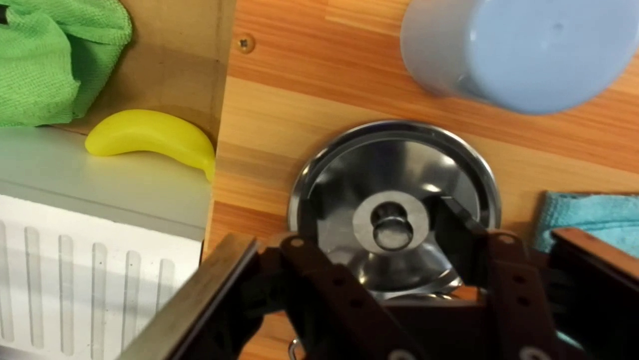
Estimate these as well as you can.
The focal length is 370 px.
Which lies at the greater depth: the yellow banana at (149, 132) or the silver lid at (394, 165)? the yellow banana
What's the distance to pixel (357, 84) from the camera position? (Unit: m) 0.16m
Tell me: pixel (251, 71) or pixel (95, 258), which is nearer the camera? pixel (251, 71)
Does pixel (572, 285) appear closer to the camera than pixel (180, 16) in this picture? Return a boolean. true
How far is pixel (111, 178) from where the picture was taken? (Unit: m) 0.23m
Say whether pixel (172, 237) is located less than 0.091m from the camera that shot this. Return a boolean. false
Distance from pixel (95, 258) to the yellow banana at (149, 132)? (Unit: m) 0.10m
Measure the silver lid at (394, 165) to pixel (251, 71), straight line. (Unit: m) 0.08m
